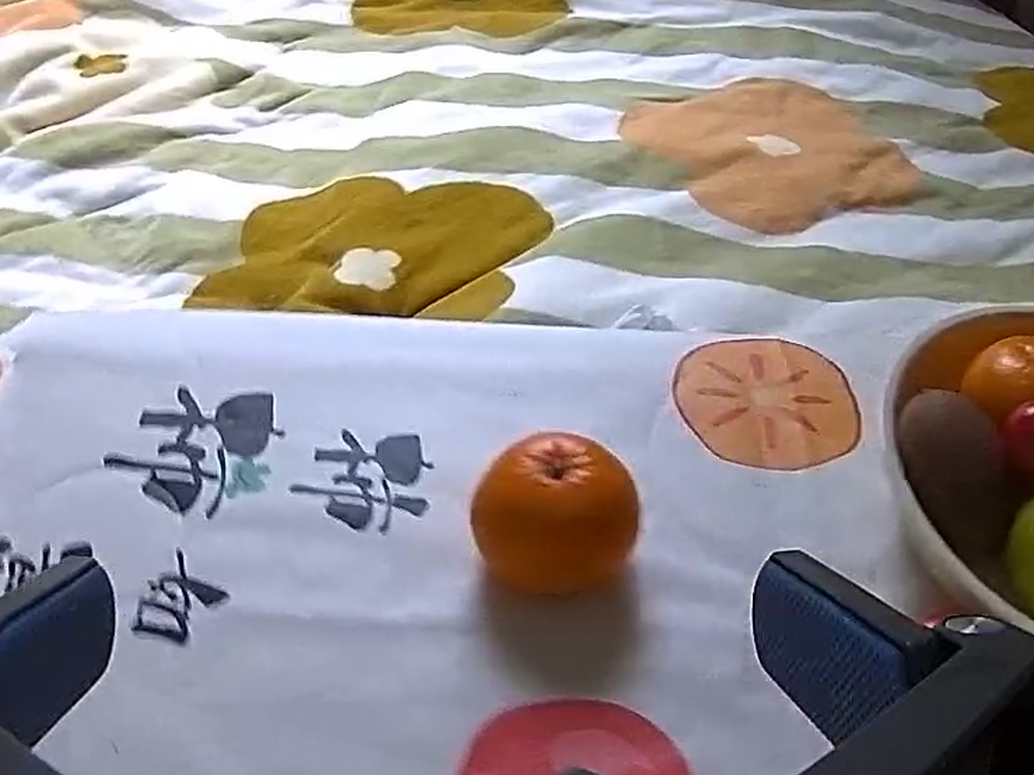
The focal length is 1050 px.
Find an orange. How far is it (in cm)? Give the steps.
Position in the image: (553, 512)
Opposite edges: (468, 515), (641, 515)
Span in the image = 641 - 468 = 173 px
Actual span ≈ 5.9 cm
Depth = focal length * actual span / span in the image = 1050 * 5.9 / 173 = 35.8 cm
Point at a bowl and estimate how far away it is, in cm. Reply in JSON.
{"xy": [921, 537], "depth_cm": 33.0}
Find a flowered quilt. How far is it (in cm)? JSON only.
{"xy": [312, 146], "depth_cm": 98.4}
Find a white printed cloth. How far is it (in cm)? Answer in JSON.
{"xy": [312, 425], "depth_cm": 42.6}
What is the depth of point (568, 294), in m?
0.769
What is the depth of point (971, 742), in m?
0.076
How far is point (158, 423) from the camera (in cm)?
42.9
